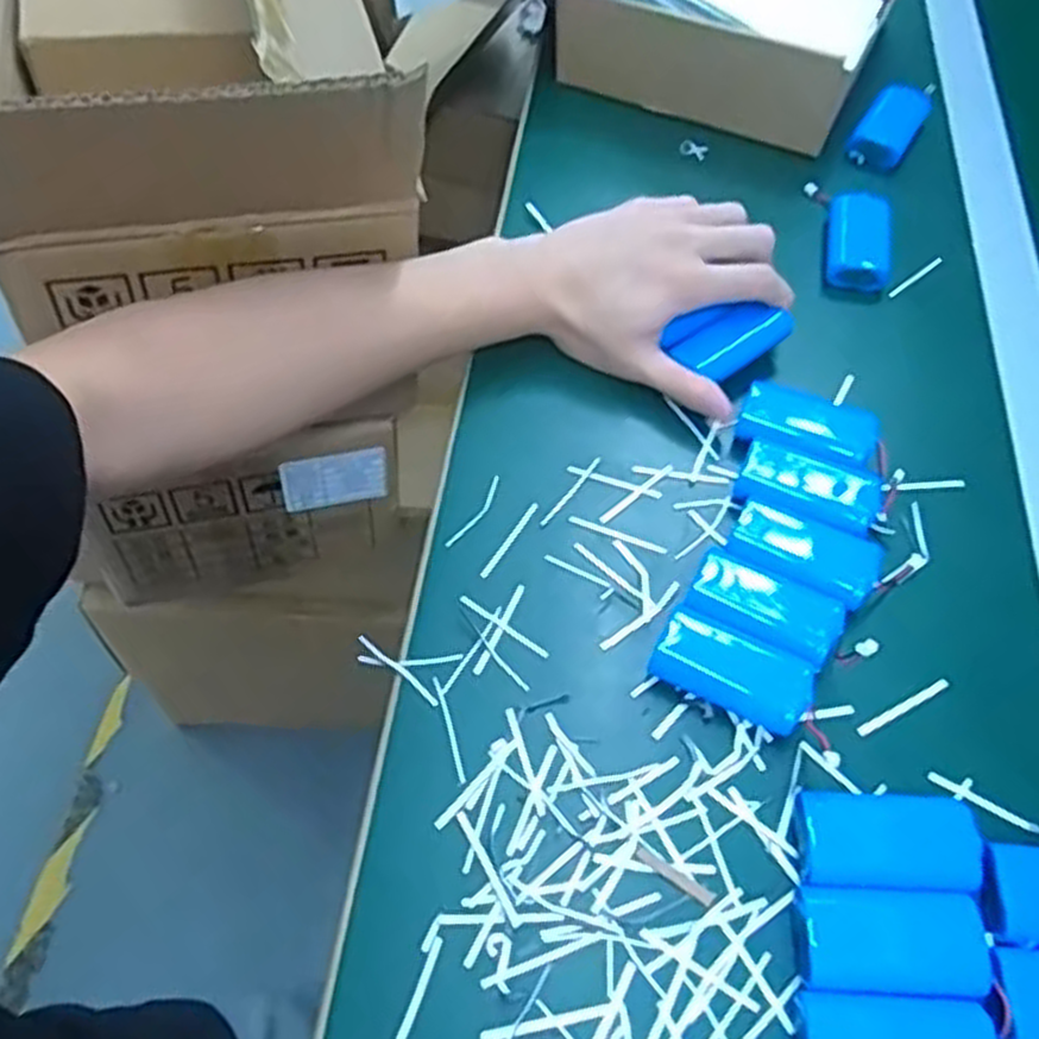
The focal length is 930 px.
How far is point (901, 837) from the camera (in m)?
0.37
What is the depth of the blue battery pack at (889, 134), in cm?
63.8
